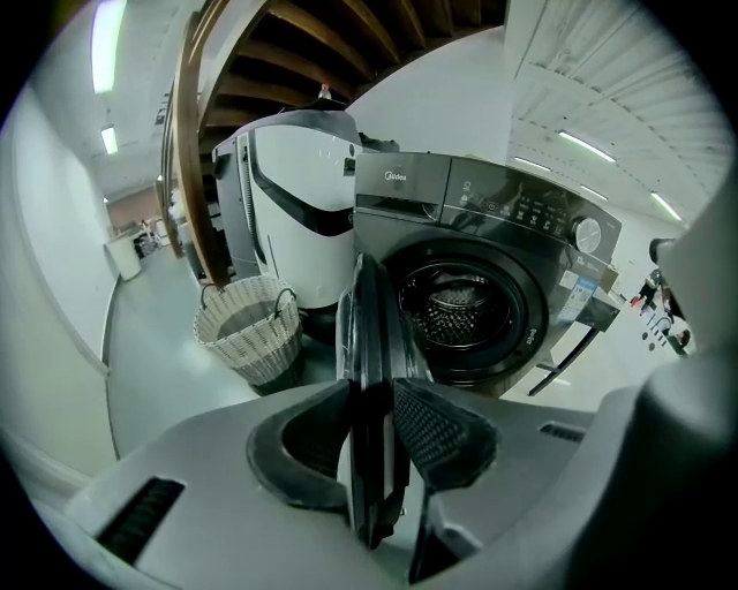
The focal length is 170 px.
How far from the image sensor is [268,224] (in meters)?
0.60

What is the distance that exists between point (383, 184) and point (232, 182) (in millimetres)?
697

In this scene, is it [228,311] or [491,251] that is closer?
[491,251]

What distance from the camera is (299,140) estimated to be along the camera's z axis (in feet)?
1.47

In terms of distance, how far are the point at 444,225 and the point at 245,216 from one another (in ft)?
2.51

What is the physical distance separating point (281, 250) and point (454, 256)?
62.9 centimetres

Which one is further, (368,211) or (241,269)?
(241,269)

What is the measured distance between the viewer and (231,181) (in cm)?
54.9

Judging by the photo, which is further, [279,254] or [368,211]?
[279,254]

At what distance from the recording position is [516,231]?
25.2 centimetres

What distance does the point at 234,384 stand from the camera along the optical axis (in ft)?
2.26

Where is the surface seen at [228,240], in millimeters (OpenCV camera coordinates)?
(-738, -282, 745)

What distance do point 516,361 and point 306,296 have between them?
2.695ft

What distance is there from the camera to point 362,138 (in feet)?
3.12

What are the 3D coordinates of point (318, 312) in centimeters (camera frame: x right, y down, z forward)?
(-25.1, 9.3, 83.5)

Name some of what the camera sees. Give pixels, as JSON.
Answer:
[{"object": "door", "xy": [369, 335]}]

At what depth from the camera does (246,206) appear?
584 millimetres

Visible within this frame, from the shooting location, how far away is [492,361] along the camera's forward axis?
431 millimetres
